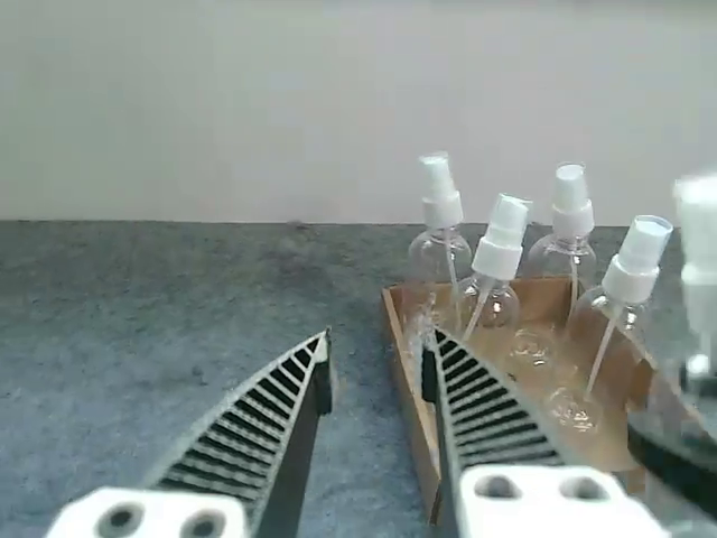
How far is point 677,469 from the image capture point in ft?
0.404

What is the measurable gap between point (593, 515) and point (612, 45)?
1.472ft

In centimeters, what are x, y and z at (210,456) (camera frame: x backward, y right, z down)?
(-9.0, -2.6, 3.3)

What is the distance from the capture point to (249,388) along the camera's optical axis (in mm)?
110

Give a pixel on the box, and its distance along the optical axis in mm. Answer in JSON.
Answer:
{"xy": [406, 387], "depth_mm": 294}

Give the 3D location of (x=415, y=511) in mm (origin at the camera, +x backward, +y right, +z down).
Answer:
(-269, 30, 128)

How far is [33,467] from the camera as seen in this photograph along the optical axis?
280 mm

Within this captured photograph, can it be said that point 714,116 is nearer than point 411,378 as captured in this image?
No

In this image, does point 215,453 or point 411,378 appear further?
point 411,378

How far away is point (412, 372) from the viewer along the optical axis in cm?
29.5

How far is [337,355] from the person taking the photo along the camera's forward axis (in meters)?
0.358

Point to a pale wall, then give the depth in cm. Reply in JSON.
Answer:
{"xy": [225, 101], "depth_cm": 43.6}

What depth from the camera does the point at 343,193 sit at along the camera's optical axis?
1.605 feet

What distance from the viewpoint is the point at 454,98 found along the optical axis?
0.442m

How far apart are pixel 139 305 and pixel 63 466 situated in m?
0.139

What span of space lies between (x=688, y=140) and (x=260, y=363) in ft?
1.431

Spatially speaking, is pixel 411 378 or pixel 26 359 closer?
pixel 411 378

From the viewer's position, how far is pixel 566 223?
0.297 meters

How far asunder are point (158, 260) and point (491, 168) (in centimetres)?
31.6
